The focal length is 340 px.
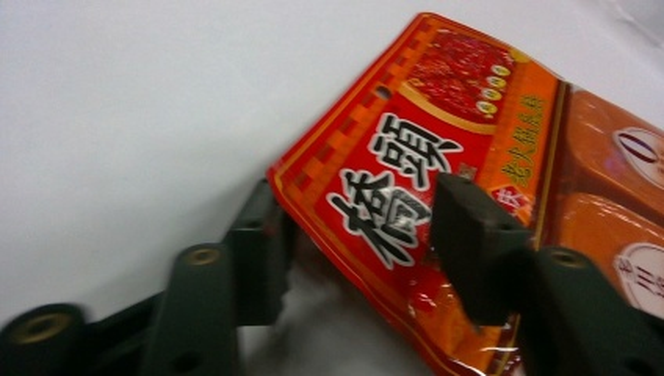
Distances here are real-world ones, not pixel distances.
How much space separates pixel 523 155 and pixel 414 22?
3.96 inches

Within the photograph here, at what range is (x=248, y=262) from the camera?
7.1 centimetres

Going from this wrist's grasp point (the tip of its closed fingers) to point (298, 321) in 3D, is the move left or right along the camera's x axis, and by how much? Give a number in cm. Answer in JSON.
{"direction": "left", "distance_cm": 2.0}

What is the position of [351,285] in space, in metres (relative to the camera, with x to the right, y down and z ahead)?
(0.006, 0.031, 0.109)

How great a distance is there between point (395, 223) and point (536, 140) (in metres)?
0.08

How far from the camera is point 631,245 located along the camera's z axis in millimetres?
114

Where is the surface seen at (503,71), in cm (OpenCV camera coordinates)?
(8.7, -5.9, 17.1)

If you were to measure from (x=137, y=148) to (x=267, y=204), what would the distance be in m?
0.06

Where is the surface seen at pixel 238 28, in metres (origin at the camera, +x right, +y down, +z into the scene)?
(-0.043, -0.074, 0.157)

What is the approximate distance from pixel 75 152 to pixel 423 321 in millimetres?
119

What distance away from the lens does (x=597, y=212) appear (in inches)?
4.74

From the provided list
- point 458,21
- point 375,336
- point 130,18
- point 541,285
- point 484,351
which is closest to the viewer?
point 541,285

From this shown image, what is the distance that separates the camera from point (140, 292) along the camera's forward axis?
0.09 m

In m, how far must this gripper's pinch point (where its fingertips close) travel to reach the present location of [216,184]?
0.05

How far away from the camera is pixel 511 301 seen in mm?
71

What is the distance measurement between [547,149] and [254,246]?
126 mm

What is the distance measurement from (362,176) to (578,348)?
0.08 metres

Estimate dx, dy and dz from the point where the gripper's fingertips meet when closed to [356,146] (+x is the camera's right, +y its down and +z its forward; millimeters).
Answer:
(-1, -23, 12)

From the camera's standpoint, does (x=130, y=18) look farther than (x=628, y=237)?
Yes

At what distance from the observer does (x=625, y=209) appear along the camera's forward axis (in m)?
0.12

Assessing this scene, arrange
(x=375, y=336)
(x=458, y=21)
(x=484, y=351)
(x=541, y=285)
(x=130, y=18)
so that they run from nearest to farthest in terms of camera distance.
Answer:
(x=541, y=285)
(x=484, y=351)
(x=375, y=336)
(x=130, y=18)
(x=458, y=21)

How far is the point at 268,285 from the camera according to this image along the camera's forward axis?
0.233 feet

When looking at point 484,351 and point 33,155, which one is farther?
point 33,155

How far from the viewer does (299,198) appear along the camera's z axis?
0.304ft

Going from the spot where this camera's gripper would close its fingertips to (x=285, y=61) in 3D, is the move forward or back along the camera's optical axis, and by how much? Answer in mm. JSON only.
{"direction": "forward", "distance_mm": 40}

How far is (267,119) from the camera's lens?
134 millimetres

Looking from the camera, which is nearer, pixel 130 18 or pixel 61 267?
pixel 61 267
